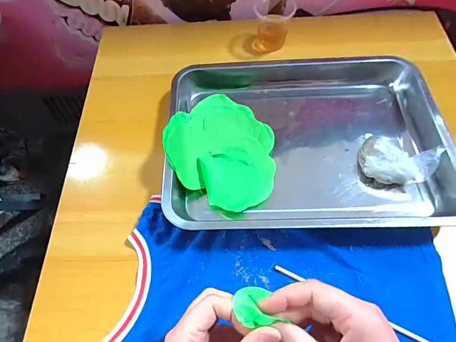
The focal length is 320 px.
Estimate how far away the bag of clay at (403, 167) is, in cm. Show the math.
Opposite edges: (357, 154), (437, 168)
True size ≈ 10.3 cm
Size in pixels = √((437 - 357)² + (168 - 154)²) = 81 px
Depth = focal length · true size / size in pixels = 320 · 10.3 / 81 = 40.7 cm
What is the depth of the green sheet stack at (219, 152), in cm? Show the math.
Opposite edges: (219, 93), (219, 208)
True size ≈ 15.2 cm
Size in pixels = 208 - 93 = 115 px
Depth = focal length · true size / size in pixels = 320 · 15.2 / 115 = 42.3 cm
